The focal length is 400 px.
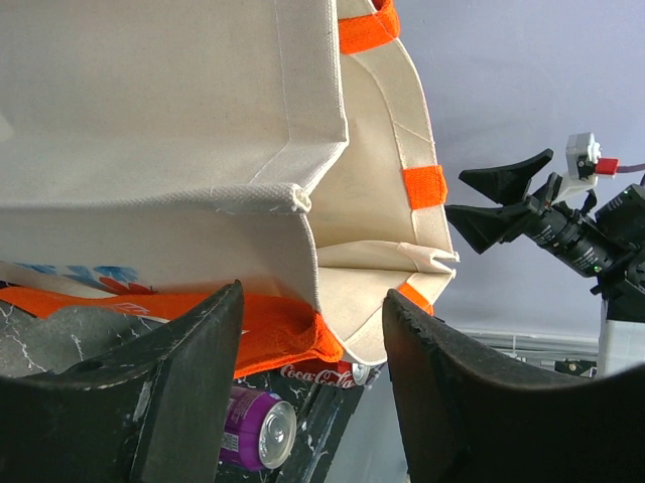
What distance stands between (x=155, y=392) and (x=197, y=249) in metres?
0.09

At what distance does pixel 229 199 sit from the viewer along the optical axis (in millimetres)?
116

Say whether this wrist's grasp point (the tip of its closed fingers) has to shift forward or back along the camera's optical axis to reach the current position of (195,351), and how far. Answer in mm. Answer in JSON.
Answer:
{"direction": "back", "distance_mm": 59}

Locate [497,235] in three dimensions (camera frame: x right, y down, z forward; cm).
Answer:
(23.1, -1.0, 49.9)

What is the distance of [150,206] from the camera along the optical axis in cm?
12.7

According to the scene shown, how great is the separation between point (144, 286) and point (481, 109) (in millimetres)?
704

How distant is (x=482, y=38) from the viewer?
661mm

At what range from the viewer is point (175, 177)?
165 millimetres

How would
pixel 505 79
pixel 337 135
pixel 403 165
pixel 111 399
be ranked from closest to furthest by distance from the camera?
pixel 111 399
pixel 337 135
pixel 403 165
pixel 505 79

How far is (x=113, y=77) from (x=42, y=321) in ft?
0.64

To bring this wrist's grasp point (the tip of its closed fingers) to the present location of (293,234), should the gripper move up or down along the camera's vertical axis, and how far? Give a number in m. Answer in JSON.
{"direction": "up", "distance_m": 0.022}

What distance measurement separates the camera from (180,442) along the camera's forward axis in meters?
0.08

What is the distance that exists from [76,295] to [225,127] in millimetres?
155

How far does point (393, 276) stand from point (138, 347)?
0.28 m

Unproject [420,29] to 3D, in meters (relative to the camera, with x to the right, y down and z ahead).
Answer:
(0.185, -0.377, 0.687)

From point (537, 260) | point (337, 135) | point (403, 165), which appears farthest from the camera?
point (537, 260)

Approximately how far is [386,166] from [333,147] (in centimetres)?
17.9

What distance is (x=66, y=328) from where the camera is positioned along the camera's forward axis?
11.84 inches

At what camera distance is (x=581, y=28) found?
60.5cm

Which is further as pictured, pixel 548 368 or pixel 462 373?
pixel 548 368

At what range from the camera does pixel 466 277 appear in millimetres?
927

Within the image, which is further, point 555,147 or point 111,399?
point 555,147

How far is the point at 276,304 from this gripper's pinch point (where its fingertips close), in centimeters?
2.3

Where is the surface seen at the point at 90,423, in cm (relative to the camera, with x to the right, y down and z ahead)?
(-3.0, 2.4, 5.2)

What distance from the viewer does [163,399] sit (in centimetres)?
7.3

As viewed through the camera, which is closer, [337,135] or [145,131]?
[337,135]

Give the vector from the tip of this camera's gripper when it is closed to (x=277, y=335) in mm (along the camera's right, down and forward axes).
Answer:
(-14, 19, 13)
